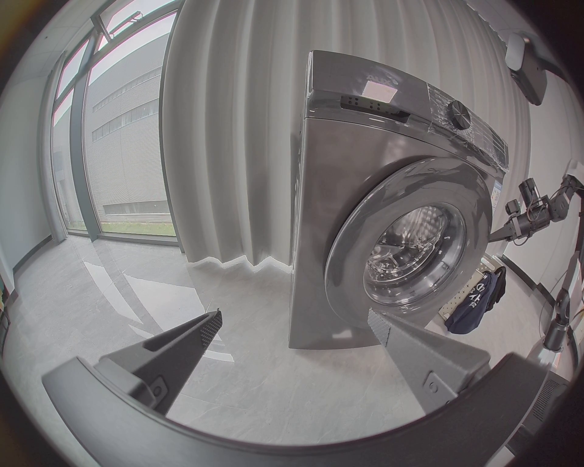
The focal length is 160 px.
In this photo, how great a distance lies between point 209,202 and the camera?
78.5cm

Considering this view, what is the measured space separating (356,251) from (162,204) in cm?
138.7

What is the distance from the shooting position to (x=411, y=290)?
39.4 centimetres

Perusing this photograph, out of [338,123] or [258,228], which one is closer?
[338,123]

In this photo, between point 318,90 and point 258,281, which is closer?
point 318,90

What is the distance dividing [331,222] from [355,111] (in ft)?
0.630

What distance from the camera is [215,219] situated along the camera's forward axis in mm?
824

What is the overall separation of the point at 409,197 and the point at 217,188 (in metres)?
0.811

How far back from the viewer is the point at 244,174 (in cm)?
72.5

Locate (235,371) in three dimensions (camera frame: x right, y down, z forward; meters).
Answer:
(-0.205, 0.504, 0.440)

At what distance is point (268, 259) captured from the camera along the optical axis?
1.031 m

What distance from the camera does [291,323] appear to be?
44.1 cm

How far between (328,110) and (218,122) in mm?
678

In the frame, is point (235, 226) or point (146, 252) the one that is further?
point (146, 252)

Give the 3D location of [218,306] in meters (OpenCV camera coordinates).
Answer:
(-0.361, 0.366, 0.699)

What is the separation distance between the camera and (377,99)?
0.175 meters

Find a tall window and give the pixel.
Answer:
[116,122]

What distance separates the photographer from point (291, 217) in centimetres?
81.3
